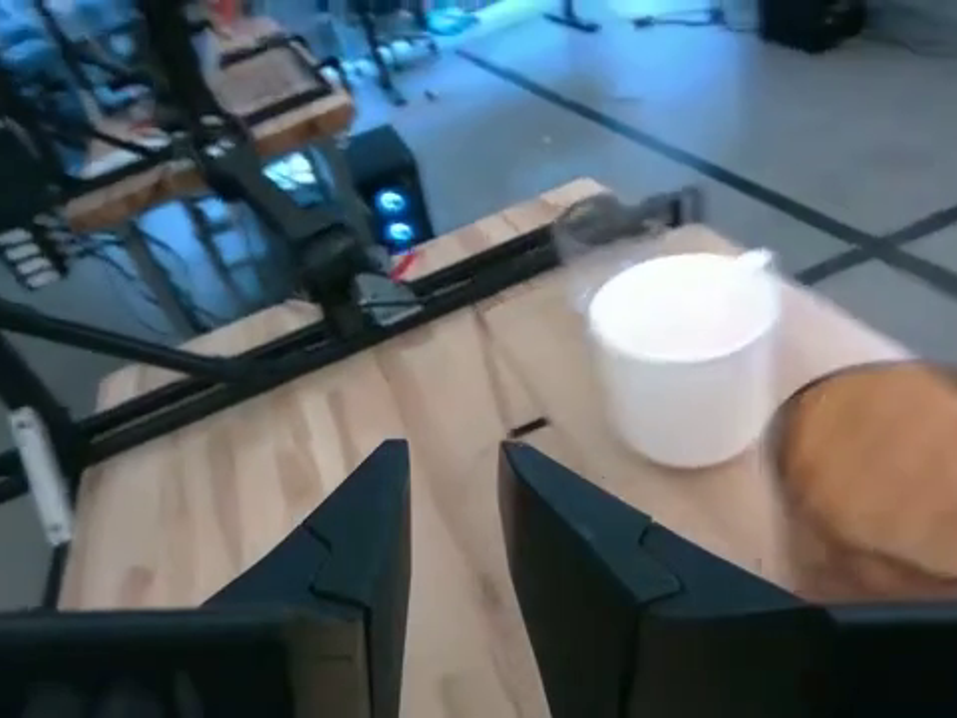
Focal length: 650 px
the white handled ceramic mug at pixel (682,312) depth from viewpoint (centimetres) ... 32.7
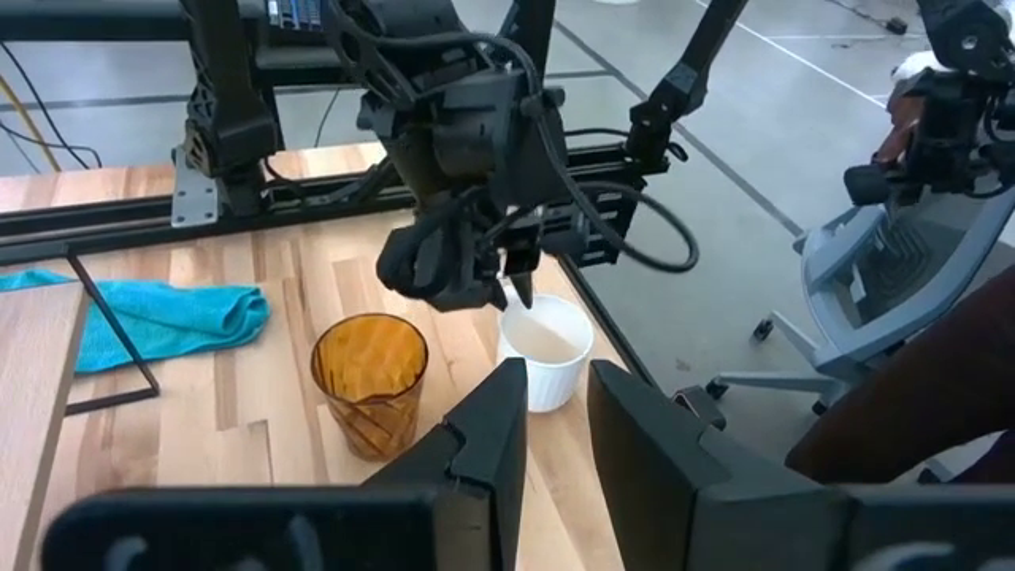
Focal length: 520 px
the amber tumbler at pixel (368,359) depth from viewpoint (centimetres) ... 46.0
